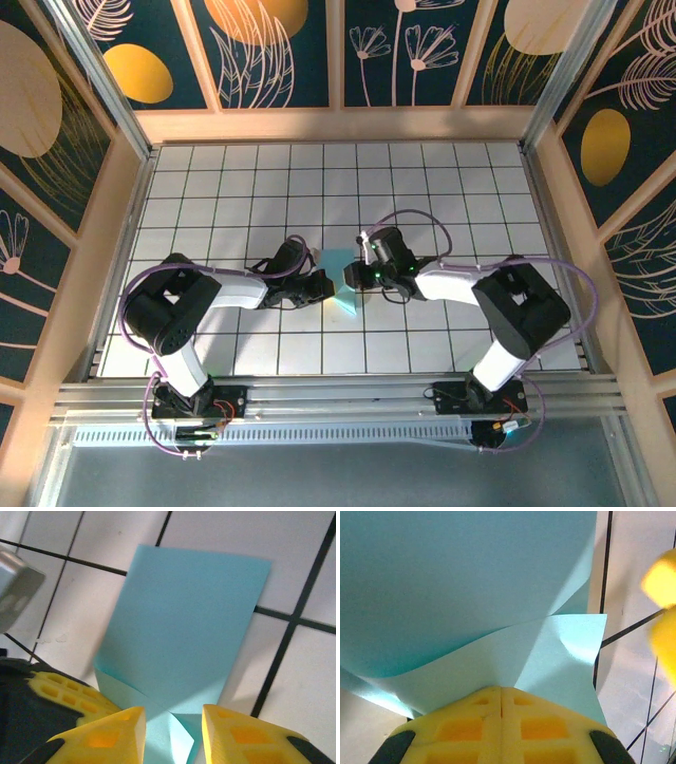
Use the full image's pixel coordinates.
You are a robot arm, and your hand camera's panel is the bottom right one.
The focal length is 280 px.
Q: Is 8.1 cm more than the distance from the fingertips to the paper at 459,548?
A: Yes.
